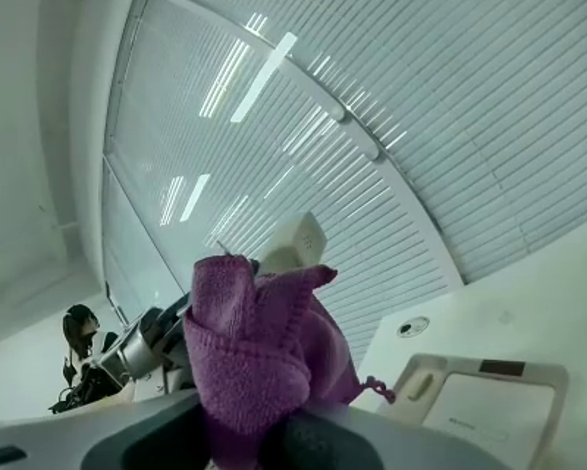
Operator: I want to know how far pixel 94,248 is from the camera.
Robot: Approx. 2066 millimeters
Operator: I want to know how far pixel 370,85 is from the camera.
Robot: Approx. 446 millimeters
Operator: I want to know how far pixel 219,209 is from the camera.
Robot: Approx. 763 millimeters
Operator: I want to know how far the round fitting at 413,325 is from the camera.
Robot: Approx. 427 millimeters
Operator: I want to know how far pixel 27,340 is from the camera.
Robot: Approx. 1510 millimeters
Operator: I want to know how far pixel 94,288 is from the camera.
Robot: Approx. 2698 millimeters
